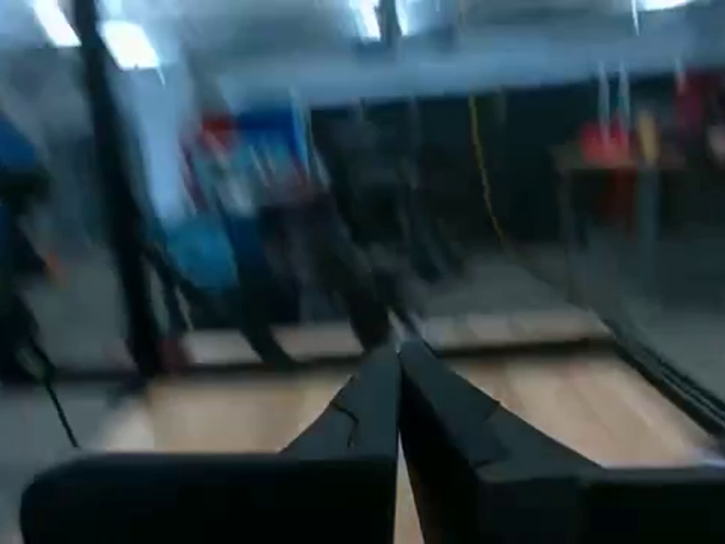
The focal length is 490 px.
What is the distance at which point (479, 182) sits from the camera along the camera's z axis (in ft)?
11.57

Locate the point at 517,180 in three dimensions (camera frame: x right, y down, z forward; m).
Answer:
(1.097, -0.648, 3.503)

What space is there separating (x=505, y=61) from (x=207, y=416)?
3.38 metres

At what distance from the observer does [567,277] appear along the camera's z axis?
11.687 ft

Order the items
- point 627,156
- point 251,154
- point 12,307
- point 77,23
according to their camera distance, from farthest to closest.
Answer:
point 627,156 → point 251,154 → point 12,307 → point 77,23

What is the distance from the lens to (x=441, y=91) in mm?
3431

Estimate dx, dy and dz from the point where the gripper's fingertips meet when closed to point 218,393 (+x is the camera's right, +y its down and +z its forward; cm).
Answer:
(-22.2, 16.1, 60.9)

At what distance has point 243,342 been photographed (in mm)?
866

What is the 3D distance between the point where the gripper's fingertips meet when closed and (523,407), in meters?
0.56

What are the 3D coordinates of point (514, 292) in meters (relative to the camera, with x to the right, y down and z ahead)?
(1.033, 0.140, 3.363)

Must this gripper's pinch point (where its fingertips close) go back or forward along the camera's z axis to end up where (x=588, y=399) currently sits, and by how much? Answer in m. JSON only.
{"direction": "forward", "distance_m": 0.514}

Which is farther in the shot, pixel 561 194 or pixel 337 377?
pixel 561 194

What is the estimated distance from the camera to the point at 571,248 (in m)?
3.54

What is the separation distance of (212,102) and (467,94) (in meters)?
1.83

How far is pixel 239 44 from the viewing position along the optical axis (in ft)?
11.42

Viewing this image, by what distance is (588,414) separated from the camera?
0.59 m

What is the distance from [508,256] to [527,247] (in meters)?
0.15

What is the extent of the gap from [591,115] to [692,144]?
67.9cm

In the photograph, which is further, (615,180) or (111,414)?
(615,180)

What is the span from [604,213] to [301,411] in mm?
3394

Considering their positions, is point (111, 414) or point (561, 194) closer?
point (111, 414)

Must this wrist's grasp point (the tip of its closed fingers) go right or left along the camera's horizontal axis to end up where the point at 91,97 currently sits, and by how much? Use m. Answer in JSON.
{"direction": "left", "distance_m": 0.376}

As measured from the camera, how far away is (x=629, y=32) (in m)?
3.26

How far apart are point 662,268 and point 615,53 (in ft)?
4.91

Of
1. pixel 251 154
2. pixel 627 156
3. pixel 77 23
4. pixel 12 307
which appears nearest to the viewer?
pixel 77 23

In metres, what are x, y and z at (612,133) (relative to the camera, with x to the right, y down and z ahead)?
(1.707, -0.944, 3.375)

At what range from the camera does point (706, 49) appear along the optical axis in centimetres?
320.9
